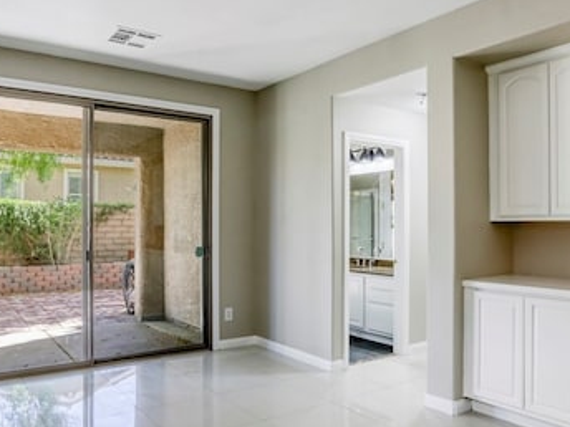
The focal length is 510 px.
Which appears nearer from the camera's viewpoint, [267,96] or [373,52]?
[373,52]

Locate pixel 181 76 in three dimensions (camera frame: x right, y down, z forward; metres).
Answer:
(-1.02, -1.33, 4.91)

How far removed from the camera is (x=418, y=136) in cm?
528

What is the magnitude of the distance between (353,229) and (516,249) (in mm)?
2681

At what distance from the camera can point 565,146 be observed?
3205 millimetres

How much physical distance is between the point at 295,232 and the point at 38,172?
7.75 ft

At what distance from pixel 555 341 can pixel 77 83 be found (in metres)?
4.12

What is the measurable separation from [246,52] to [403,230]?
231 centimetres

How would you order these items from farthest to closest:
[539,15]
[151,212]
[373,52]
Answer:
[151,212] → [373,52] → [539,15]

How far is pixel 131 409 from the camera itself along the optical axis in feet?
11.3

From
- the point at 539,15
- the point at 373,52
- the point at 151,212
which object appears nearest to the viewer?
the point at 539,15

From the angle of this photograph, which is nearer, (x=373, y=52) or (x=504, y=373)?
(x=504, y=373)

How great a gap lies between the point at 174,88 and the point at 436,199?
2779 mm

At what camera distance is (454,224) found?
3.43 meters

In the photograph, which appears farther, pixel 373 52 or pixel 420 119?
pixel 420 119

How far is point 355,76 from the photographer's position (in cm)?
422

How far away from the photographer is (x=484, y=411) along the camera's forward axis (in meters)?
3.46

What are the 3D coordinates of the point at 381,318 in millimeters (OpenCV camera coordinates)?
(1047, 1145, 5555)

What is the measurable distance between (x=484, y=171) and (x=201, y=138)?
9.23 feet

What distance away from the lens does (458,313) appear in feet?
11.4

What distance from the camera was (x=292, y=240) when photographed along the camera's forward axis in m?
4.95

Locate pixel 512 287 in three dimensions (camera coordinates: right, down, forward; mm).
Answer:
(1429, 464, 3243)

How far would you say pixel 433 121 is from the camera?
358 centimetres
